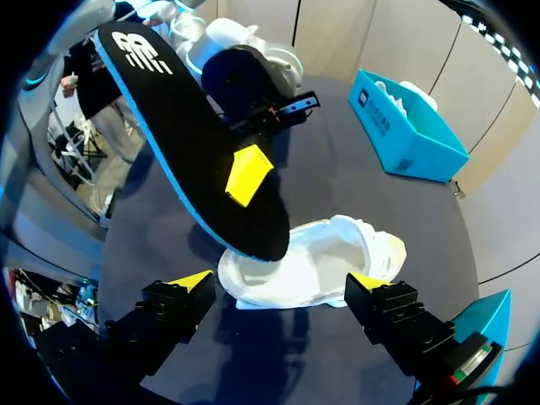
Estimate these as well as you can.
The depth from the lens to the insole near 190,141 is 96 mm.
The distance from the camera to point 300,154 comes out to 392 mm.
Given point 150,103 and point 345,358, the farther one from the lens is point 345,358.
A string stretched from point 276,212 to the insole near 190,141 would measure 106 mm.
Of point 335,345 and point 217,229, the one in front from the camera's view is point 217,229.
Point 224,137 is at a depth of 126 mm.
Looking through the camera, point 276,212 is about 175 mm away.
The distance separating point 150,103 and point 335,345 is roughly 345 mm.
